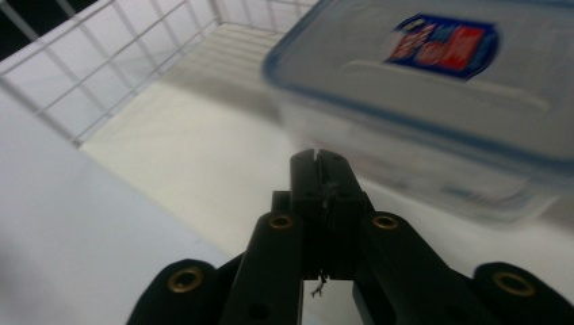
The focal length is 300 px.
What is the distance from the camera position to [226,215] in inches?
5.77

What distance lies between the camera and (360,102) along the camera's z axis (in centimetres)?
10.4

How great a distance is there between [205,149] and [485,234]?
146 mm

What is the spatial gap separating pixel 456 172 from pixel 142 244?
15.7cm

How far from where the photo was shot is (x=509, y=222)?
11.9 cm

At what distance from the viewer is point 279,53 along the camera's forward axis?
0.131 meters

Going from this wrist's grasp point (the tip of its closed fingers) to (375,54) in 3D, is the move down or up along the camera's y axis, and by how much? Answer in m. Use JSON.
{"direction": "up", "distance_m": 0.050}

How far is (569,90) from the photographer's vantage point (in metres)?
0.089

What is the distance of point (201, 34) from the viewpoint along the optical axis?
0.250 m

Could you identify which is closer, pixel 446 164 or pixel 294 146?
pixel 446 164

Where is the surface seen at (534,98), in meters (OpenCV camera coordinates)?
(0.076, -0.020, 0.090)

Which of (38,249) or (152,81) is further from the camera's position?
(152,81)

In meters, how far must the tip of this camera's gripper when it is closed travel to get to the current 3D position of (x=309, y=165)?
0.018

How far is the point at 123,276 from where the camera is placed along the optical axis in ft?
0.502

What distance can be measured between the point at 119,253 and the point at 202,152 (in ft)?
0.236

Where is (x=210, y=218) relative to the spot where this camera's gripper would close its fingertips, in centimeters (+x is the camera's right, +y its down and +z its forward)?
(-4.7, 2.2, 3.5)

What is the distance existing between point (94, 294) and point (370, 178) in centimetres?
15.2

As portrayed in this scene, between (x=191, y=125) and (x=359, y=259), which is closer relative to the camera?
(x=359, y=259)

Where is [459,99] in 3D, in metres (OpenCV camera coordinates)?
(0.056, -0.020, 0.095)

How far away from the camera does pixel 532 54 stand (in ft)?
0.329

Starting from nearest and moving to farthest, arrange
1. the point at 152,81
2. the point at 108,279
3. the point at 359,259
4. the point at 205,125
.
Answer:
the point at 359,259, the point at 108,279, the point at 205,125, the point at 152,81

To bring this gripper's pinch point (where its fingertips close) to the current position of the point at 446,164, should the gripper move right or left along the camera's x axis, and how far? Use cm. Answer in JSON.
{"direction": "right", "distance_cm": 4.5}

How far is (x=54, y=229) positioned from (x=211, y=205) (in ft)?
0.357

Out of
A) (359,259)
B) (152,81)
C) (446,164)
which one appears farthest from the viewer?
(152,81)

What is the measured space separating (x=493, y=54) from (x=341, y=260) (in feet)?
0.298

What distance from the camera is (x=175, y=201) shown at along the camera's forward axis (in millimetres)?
158

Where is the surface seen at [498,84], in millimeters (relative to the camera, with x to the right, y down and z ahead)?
(70, -25, 96)
